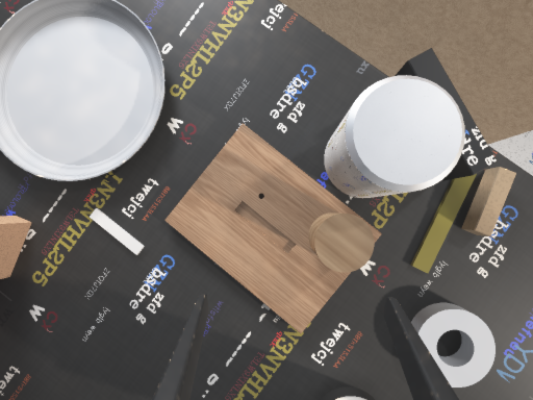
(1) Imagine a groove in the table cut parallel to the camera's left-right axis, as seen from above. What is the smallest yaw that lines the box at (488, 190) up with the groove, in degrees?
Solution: approximately 67°
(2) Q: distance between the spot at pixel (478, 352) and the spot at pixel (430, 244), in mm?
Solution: approximately 99mm
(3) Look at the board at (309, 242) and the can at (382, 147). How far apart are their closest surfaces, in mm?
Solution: approximately 8mm
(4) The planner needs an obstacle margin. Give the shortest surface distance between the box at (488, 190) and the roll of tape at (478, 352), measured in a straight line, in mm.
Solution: approximately 68mm
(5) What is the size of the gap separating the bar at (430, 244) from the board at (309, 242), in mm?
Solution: approximately 40mm
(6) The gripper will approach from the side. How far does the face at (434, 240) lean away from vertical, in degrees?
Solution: approximately 90°
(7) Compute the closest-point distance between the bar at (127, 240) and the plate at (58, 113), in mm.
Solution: approximately 30mm
